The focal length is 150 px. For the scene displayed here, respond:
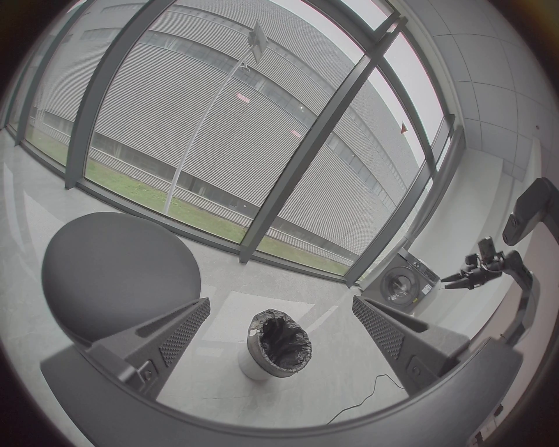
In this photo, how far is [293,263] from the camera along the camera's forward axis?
1476 mm

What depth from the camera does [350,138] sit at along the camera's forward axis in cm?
101.9

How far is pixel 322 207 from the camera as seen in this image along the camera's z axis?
126.4 centimetres

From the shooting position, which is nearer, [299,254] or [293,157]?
[293,157]

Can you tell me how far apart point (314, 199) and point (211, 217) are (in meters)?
0.813

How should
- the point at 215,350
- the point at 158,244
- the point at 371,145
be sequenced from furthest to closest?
the point at 371,145
the point at 215,350
the point at 158,244

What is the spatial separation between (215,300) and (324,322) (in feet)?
2.684

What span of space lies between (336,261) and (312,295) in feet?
2.105

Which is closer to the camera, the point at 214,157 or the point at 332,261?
the point at 214,157

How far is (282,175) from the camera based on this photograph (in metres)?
0.995

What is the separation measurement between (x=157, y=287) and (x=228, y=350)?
0.557 m

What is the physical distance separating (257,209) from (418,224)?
2053 millimetres

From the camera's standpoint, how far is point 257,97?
0.735m

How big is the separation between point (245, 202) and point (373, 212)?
53.48 inches

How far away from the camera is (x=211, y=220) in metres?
1.053

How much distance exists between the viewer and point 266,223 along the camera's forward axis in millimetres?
1023

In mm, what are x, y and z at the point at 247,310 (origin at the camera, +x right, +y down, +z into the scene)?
(-187, 487, 771)

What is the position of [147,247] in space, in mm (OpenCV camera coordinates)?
(-266, 46, 240)

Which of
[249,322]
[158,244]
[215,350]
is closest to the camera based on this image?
[158,244]

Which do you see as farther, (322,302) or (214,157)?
(322,302)

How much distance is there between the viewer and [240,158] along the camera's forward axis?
0.900 metres

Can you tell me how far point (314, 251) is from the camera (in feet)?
4.930

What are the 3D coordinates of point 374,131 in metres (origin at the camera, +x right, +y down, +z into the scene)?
(0.809, -0.801, 1.040)
